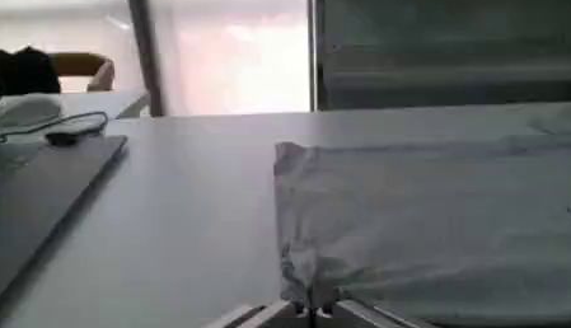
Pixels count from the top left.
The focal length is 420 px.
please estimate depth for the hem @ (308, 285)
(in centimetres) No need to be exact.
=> Approximately 25 centimetres.
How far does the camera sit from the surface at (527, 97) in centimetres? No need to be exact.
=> Approximately 153 centimetres.
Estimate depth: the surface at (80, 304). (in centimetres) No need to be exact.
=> Approximately 28 centimetres.
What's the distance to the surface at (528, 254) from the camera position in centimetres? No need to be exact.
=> Approximately 30 centimetres.
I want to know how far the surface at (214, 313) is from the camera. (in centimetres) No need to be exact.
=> Approximately 27 centimetres.
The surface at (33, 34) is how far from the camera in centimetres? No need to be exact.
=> Approximately 180 centimetres.
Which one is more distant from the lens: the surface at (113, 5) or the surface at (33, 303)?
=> The surface at (113, 5).
